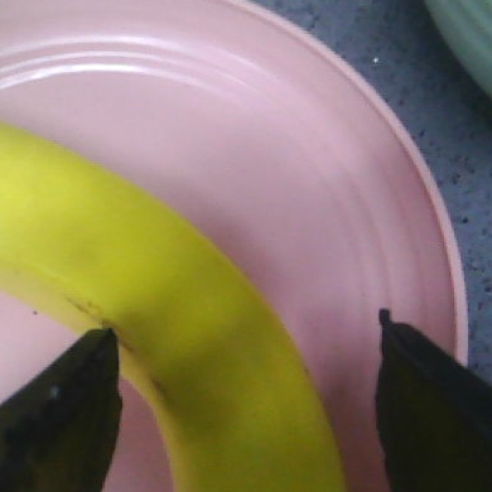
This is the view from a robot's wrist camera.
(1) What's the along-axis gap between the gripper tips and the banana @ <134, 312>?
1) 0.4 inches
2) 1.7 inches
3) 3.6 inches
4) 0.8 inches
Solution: 4
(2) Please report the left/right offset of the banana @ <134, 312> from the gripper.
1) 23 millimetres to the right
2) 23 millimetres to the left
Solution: 2
